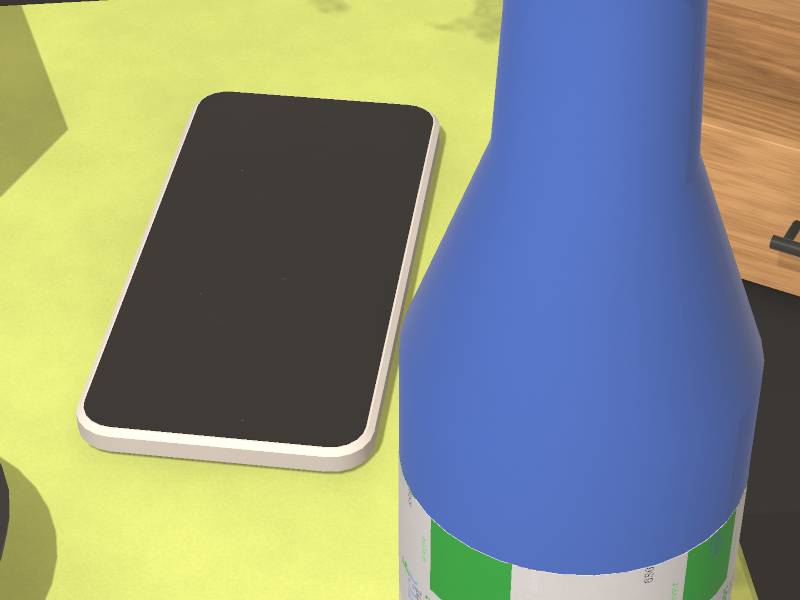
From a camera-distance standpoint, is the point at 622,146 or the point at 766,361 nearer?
the point at 622,146

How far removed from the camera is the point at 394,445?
1.713ft

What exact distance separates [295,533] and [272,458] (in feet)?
0.076

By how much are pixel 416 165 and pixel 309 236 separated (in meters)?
0.046

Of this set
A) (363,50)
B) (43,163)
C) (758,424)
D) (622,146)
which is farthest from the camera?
(758,424)

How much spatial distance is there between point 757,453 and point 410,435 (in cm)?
119.6

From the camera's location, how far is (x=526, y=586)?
1.094 feet

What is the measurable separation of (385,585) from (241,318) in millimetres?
98

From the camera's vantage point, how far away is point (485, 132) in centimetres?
63.2

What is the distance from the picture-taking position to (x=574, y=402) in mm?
312

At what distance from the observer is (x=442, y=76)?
656 mm

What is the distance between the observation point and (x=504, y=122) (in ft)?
0.996

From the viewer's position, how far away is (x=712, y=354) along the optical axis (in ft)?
1.040

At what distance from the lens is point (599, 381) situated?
0.311 meters

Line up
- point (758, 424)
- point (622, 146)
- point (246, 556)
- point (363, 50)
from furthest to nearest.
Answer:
point (758, 424) → point (363, 50) → point (246, 556) → point (622, 146)

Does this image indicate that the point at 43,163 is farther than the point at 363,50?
No

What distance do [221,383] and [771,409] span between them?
1.063 metres

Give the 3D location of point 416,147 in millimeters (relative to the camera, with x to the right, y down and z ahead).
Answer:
(5, -45, 611)

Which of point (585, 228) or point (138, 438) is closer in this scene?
point (585, 228)

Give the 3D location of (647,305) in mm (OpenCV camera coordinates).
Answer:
(37, 1, 308)

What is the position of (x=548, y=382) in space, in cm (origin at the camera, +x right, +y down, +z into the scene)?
(2.3, 1.3, 31.2)

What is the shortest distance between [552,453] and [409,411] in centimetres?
3.0

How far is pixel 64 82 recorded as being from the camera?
65.4cm
